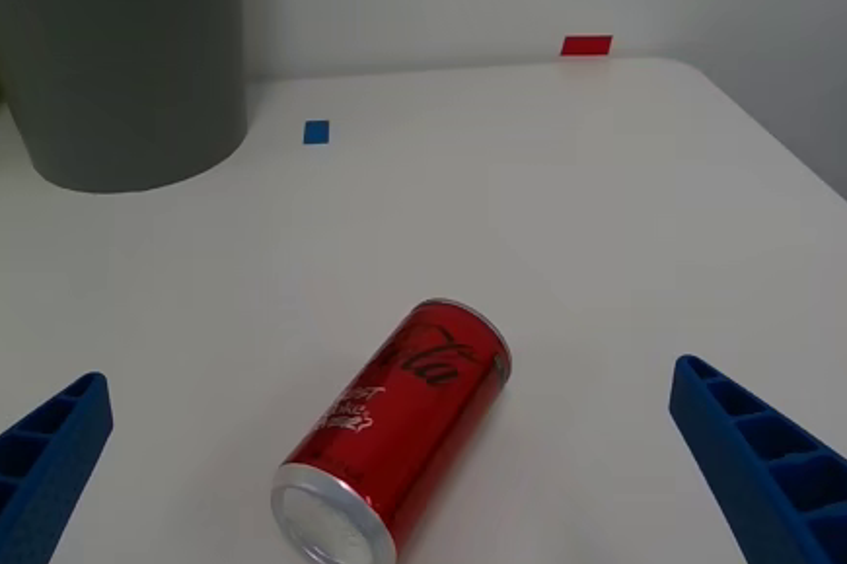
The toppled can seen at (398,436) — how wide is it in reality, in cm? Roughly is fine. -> Around 5 cm, I'd say.
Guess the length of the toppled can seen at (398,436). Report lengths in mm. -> Estimated 115 mm.
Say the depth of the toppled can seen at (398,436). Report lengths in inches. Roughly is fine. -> About 11 in from the camera.
